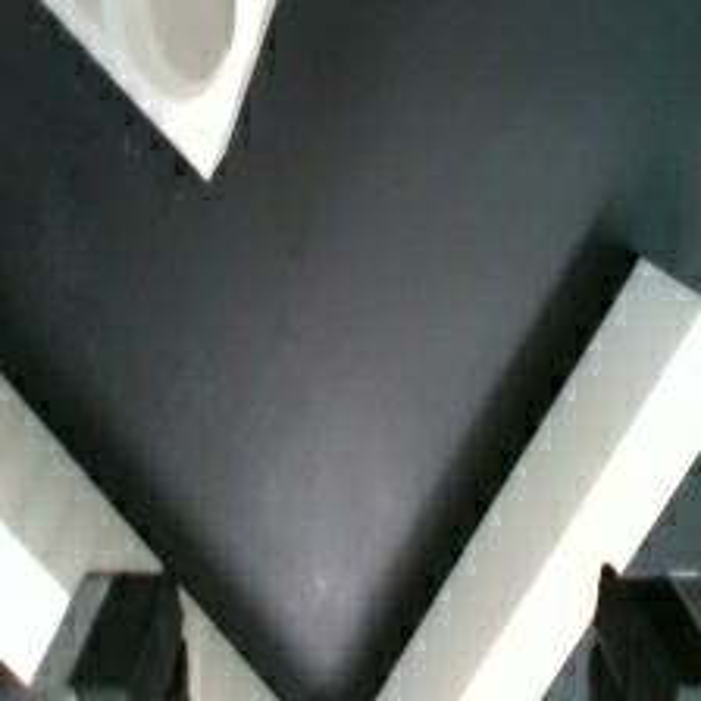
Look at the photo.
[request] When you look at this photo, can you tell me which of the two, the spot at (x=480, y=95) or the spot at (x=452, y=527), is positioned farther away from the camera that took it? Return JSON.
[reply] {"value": "spot at (x=452, y=527)"}
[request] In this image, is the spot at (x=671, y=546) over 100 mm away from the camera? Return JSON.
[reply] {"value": true}
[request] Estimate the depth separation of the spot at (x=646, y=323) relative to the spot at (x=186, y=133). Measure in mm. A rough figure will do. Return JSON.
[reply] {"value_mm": 38}
